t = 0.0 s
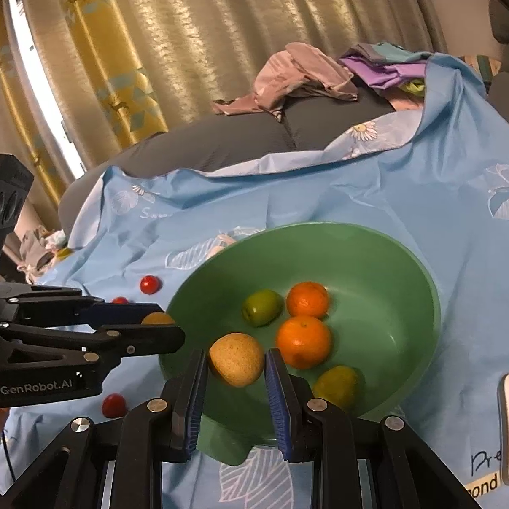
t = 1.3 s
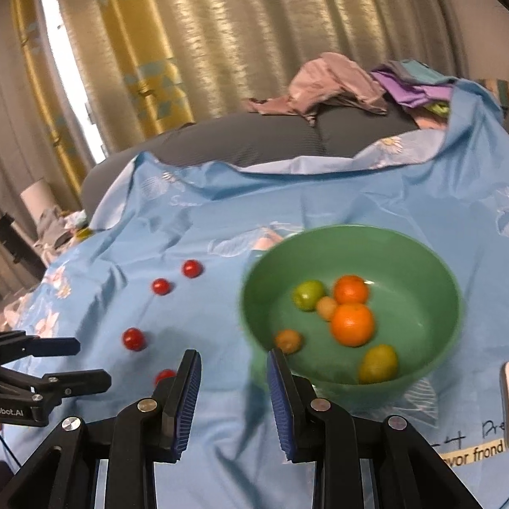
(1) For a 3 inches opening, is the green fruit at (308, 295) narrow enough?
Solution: Yes.
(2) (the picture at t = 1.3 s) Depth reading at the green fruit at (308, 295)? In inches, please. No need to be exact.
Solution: Roughly 11 inches.
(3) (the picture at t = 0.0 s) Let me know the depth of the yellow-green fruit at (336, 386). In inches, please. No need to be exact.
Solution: Roughly 6 inches.
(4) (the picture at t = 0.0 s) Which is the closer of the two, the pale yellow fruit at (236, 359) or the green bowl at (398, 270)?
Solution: The pale yellow fruit.
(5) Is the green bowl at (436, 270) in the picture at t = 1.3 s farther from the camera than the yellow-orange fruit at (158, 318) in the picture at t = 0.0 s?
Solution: Yes.
